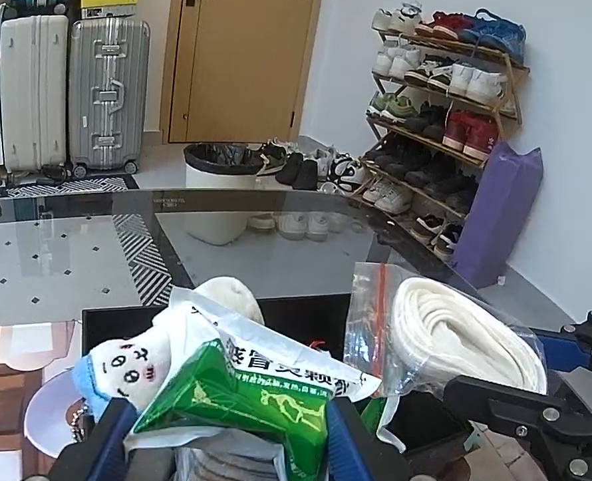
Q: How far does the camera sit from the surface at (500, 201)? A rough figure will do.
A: 131 cm
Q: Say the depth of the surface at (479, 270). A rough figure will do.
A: 143 cm
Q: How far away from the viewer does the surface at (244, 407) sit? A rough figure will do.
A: 11 cm
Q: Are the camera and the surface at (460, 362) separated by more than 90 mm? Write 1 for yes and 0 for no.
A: 1
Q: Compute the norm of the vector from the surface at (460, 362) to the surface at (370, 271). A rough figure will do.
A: 7 cm
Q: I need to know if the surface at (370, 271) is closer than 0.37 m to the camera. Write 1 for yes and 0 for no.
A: 1
